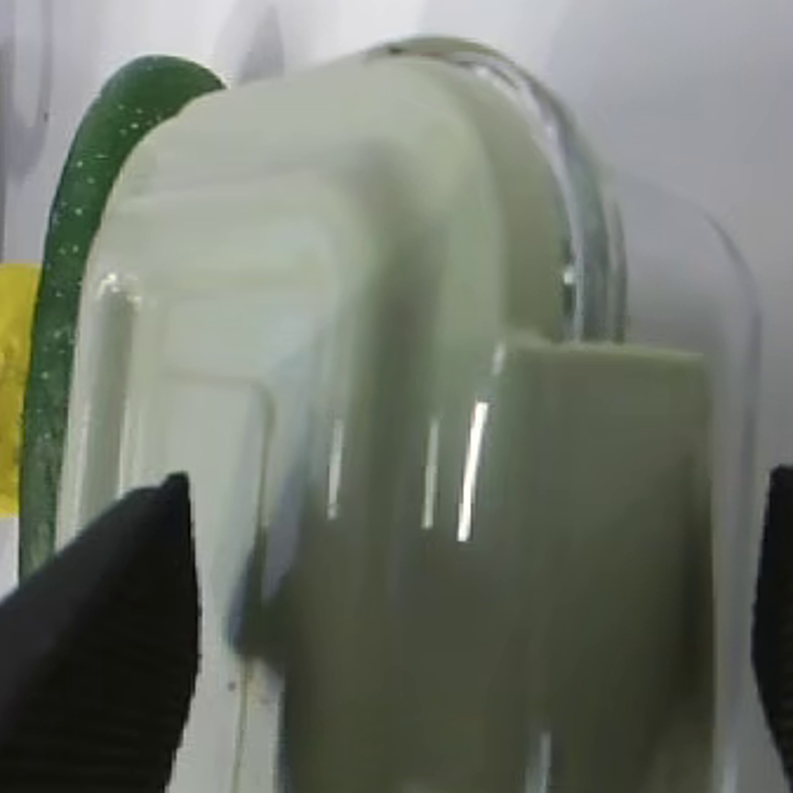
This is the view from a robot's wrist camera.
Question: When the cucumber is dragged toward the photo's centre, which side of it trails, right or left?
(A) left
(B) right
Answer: A

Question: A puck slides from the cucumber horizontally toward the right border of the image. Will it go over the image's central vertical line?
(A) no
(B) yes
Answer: B

